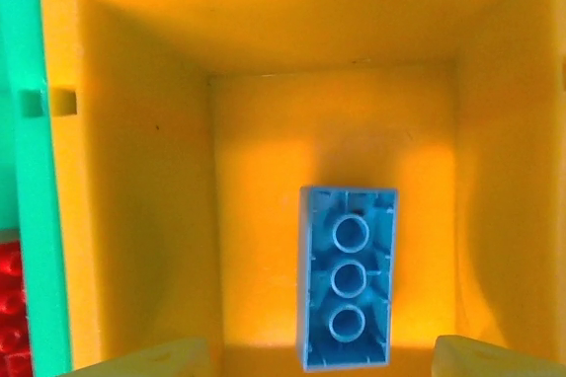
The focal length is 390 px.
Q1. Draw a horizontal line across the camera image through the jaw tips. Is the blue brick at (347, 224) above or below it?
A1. above

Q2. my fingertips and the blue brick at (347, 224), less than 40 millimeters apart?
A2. no

